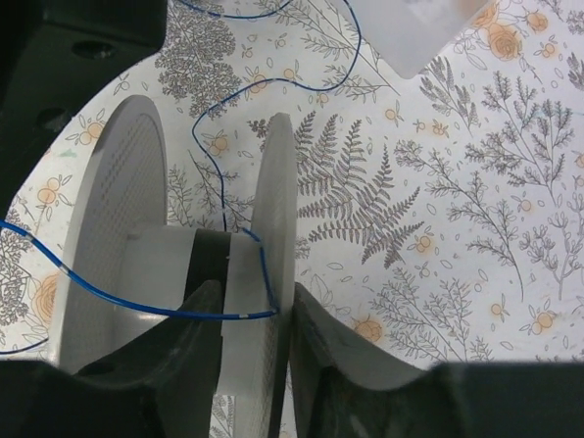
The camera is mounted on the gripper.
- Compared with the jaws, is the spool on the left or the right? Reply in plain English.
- Left.
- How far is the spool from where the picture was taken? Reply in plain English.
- Roughly 185mm.
